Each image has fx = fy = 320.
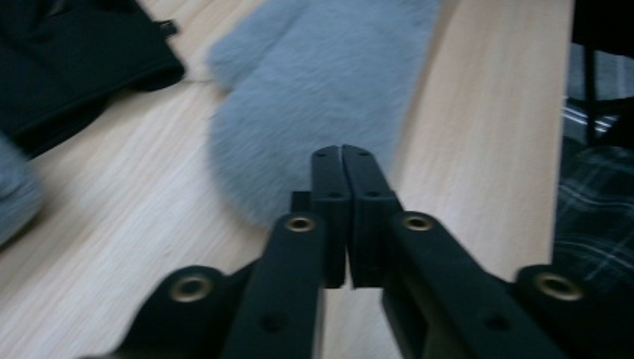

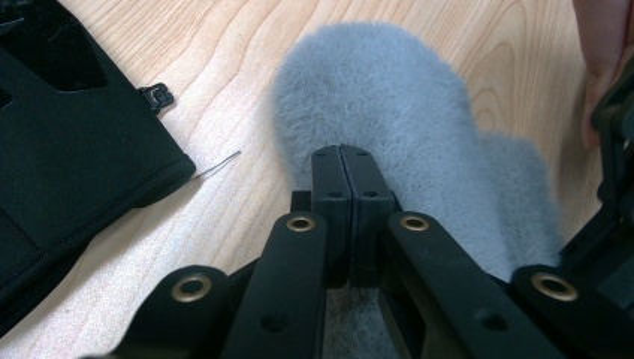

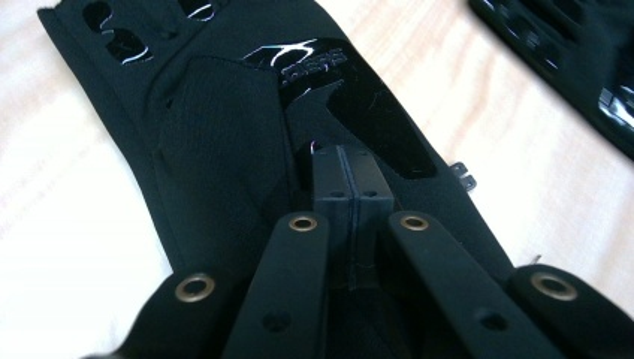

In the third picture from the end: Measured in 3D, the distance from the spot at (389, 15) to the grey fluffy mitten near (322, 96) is 9.5 cm.
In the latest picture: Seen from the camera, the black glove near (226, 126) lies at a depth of 10.7 cm.
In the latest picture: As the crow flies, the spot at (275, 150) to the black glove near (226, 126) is 1.8 cm.
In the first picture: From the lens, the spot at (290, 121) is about 12.4 cm away.
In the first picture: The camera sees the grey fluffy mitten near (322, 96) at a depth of 13.7 cm.
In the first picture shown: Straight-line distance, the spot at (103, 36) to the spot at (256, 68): 8.8 cm.
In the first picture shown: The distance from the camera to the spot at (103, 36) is 16.5 cm.
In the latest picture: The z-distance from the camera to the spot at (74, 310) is 9.5 cm.
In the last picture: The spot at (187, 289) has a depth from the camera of 6.1 cm.
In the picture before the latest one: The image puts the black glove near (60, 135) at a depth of 11.0 cm.
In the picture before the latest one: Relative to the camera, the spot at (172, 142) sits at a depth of 11.9 cm.
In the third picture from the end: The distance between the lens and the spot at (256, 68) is 14.5 cm.
